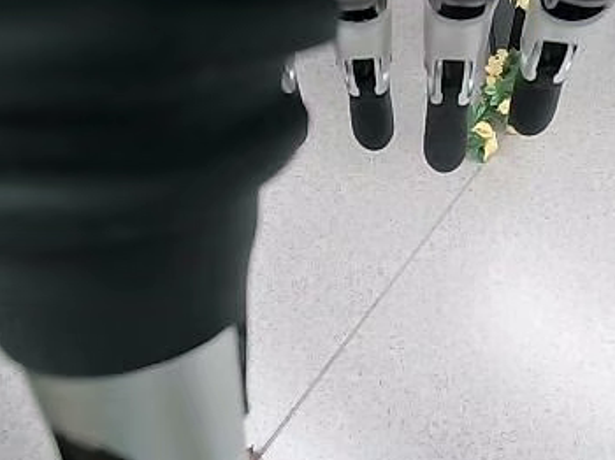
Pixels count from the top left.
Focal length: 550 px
Question: Tell me how far into the scene the point at [443, 345] sits, measured from the camera.
Answer: 0.584m.

Question: Say whether the point at [209, 367] is located less than 0.048m from the camera that shot this. Yes or no?
Answer: No.

Question: Estimate the camera's range to the point at [494, 355].
Answer: 0.571m.

Question: Can you estimate how far the point at [301, 329] is from the point at [443, 345]?
Answer: 0.157m.

Question: I need the actual distance from the point at [209, 367] to the point at [429, 241], not the on-screen one.
Answer: 0.582m.

Question: What is the depth value of the point at [285, 457]?
Answer: 0.566m.

